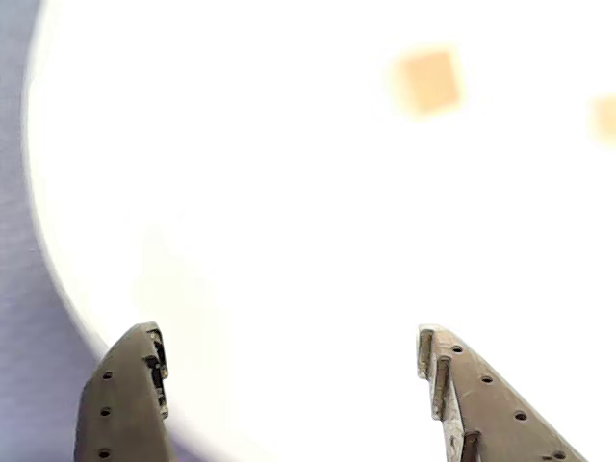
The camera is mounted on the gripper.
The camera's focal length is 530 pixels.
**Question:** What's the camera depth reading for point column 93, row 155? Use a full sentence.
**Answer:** Measured from the camera, point column 93, row 155 is 173 millimetres away.

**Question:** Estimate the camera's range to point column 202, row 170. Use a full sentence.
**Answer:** From where the picture was taken, point column 202, row 170 is about 172 millimetres away.

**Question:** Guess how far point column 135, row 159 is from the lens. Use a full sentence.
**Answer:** The estimated depth of point column 135, row 159 from the camera is 173 millimetres.

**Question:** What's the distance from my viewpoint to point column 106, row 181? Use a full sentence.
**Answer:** The distance between the camera and point column 106, row 181 comes out to 174 millimetres.

